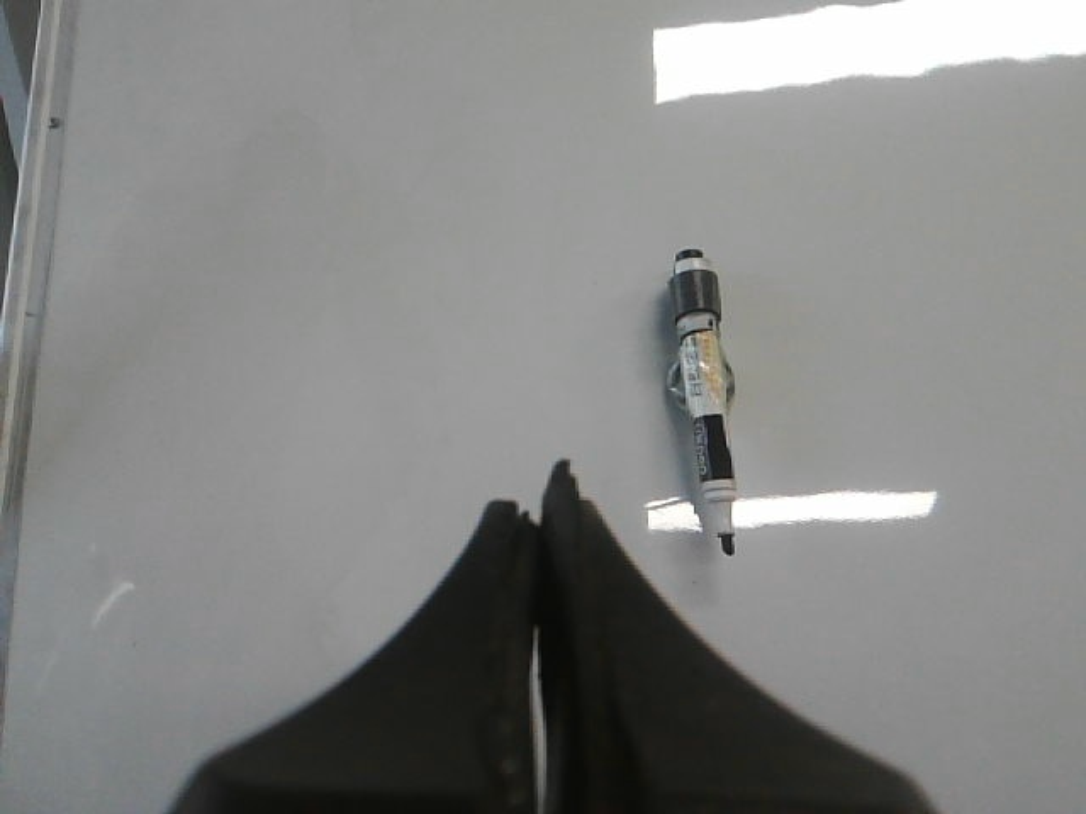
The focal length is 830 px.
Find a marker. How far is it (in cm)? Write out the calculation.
Location: (696, 289)
Edge pixels: (689, 249), (730, 553)
Size in pixels = √((730 - 689)² + (553 - 249)²) = 307 px
Real size ≈ 13.7 cm
Depth = focal length · real size / size in pixels = 830 · 13.7 / 307 = 37.0 cm
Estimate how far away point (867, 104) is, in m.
0.42
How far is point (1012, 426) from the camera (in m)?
0.37
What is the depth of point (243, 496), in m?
0.39
